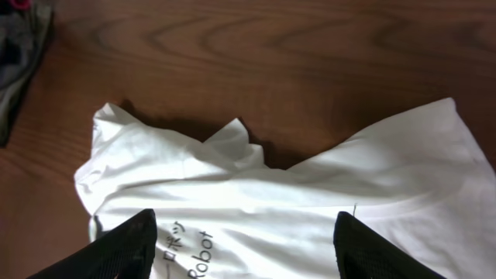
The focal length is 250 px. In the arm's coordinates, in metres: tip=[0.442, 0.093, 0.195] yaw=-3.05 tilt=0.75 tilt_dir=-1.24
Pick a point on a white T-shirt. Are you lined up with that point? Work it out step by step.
White T-shirt: pixel (309, 194)
Spot straight below the gripper: (284, 221)
Gap right in the picture: about 0.027 m
Gap up in the picture: about 0.026 m
Picture right, in the arm's axes = (cos(yaw), sin(yaw)) = (cos(-3.05), sin(-3.05)) = (-0.996, -0.091)
Picture up, in the arm's axes = (-sin(yaw), cos(yaw)) = (0.091, -0.996)
Move = gap right * picture right + gap up * picture up = 0.027 * (-0.996, -0.091) + 0.026 * (0.091, -0.996) = (-0.025, -0.028) m
New position = tip + move = (0.442, 0.093) + (-0.025, -0.028) = (0.417, 0.065) m
Distance to move = sqrt((-0.025)^2 + (-0.028)^2) = 0.038 m
Lined up (within 0.02 m)? 0.038 >= 0.02, so no
